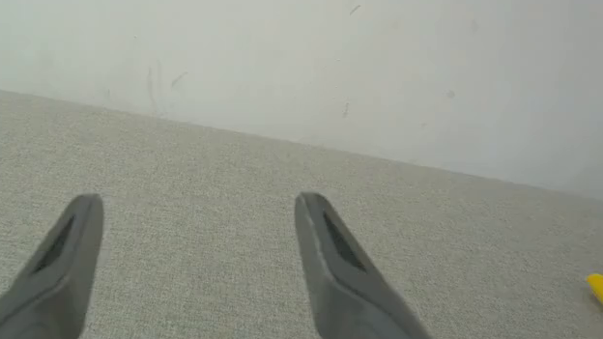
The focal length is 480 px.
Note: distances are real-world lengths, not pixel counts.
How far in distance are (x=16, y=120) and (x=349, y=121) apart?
412 mm

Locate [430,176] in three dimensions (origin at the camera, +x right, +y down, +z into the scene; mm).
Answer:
(121, 6, 486)

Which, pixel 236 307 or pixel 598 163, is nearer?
pixel 236 307

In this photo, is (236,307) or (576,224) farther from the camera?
(576,224)

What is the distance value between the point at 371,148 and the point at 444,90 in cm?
11.8

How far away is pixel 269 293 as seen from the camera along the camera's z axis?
0.276m

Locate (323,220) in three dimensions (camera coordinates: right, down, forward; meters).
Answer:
(0.004, 0.010, 0.097)

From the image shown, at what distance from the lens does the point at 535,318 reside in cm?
32.2

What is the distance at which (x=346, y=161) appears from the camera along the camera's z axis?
1.538ft

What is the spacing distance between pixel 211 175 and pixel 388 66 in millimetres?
331

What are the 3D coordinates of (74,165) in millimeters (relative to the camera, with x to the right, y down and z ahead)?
(-173, -2, 344)

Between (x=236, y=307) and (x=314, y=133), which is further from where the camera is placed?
(x=314, y=133)

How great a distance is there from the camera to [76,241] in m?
0.081

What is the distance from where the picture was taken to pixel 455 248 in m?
0.369

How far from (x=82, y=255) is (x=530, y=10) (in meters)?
0.632

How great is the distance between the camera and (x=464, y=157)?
697mm

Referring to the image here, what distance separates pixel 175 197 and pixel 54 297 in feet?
0.880

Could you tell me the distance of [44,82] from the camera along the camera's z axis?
58.9cm

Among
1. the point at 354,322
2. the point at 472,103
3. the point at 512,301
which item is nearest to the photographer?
the point at 354,322

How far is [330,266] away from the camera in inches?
3.34

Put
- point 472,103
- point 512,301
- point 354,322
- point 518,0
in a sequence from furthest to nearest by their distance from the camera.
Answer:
point 472,103
point 518,0
point 512,301
point 354,322

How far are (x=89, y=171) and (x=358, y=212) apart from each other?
8.13 inches

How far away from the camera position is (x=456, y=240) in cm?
37.7
